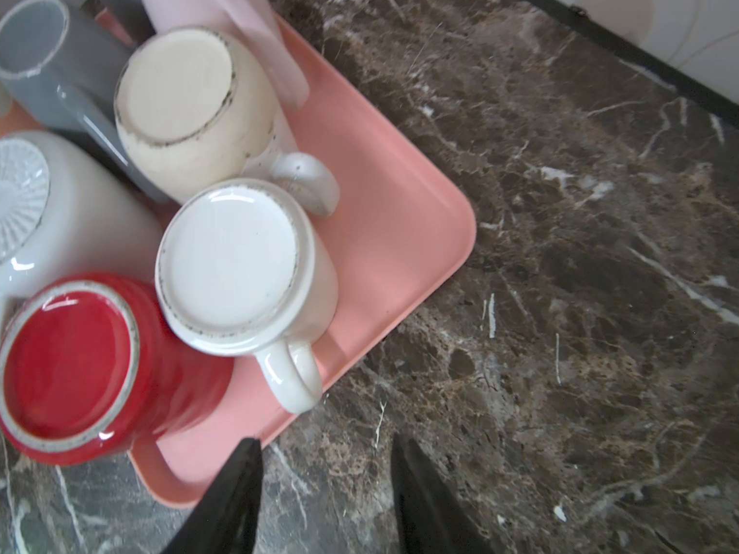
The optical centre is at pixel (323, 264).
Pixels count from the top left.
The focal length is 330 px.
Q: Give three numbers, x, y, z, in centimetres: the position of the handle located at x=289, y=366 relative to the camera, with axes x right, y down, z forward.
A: (-1.7, 4.3, 15.2)
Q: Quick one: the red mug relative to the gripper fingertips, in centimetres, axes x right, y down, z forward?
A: (-9.8, -0.2, 5.0)
